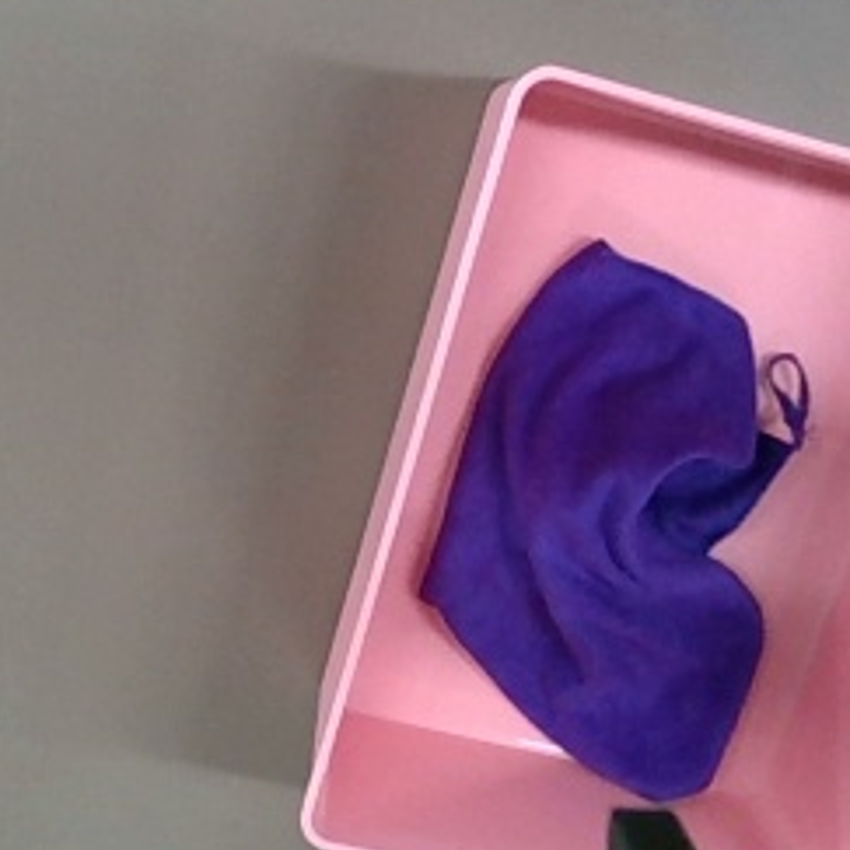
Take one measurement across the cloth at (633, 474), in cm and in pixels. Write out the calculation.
True span ≈ 22.0 cm
Endpoints: (553, 742), (691, 283)
Span in the image = sqrt((691 - 553)^2 + (742 - 283)^2) = 479 px
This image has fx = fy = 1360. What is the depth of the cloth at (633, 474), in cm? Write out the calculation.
Depth = focal length * true span / span in the image = 1360 * 22.0 / 479 = 62.5 cm
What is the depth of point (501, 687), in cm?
62.3
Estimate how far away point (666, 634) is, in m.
0.603
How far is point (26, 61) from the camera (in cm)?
56.2
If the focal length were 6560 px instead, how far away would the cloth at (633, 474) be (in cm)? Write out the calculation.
Depth = focal length * true span / span in the image = 6560 * 22.0 / 479 = 301.3 cm
